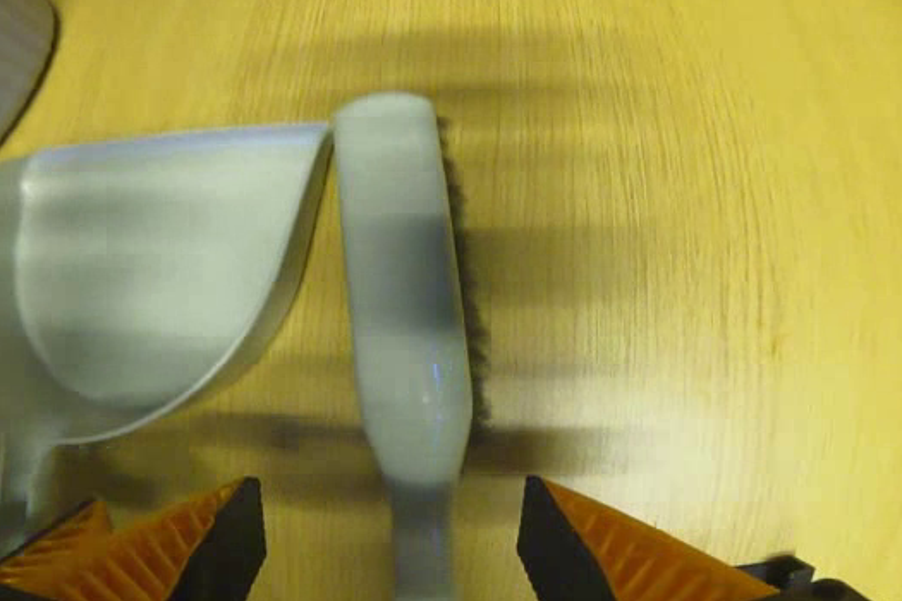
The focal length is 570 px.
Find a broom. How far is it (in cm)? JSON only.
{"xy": [408, 320], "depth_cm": 16.9}
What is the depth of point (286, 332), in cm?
21.8
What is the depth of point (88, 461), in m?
0.231
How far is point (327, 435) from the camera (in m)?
0.209
